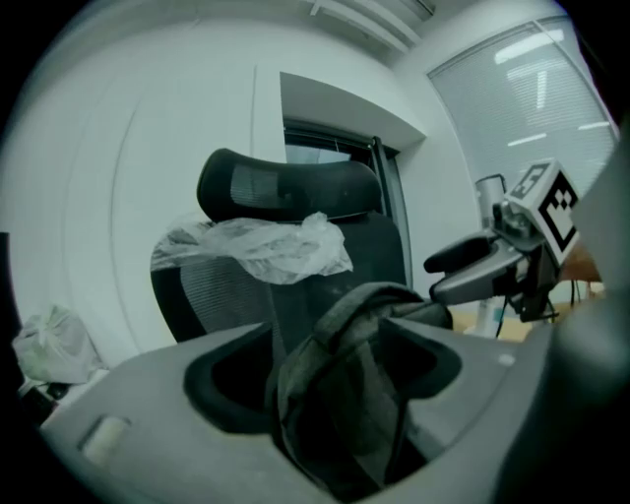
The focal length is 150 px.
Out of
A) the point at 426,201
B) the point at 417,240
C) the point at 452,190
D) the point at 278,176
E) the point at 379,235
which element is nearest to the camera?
the point at 278,176

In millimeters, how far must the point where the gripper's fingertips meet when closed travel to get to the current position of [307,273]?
142

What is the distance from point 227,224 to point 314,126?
1007 millimetres

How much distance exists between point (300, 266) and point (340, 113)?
1.075 metres

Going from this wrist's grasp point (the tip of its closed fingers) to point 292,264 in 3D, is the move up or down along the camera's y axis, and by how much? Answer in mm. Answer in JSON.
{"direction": "up", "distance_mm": 29}

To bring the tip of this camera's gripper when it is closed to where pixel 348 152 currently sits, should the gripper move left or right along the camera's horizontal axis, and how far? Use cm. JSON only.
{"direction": "right", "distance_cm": 22.2}

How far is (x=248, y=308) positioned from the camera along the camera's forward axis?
21.1cm

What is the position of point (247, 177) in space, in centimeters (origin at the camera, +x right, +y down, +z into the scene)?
(-13.7, -13.7, 24.8)

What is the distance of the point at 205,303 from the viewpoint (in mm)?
182

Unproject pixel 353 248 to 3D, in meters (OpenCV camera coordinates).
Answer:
(0.080, -0.004, 0.347)

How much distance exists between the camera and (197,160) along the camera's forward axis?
336mm

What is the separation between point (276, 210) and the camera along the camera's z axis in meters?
0.277

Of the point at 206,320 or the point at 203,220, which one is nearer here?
the point at 206,320

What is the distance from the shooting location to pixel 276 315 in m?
0.234

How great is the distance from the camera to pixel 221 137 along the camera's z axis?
1.187 ft

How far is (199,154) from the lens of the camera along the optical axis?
0.337 m

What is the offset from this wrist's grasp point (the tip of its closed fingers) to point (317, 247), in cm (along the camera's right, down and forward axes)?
(-1.3, -5.8, 16.3)

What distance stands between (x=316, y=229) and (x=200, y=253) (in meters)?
0.204

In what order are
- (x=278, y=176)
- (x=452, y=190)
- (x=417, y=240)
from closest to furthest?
(x=278, y=176) < (x=452, y=190) < (x=417, y=240)

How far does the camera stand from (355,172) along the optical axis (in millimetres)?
345

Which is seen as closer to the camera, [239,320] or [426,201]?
[239,320]

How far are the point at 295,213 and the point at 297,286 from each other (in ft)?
0.490

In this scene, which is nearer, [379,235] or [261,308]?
[261,308]

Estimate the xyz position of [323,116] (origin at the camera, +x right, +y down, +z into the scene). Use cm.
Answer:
(2.2, -88.4, 78.5)

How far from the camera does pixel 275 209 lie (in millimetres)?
276

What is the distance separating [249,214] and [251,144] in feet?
1.094

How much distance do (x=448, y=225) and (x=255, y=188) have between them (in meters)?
1.449
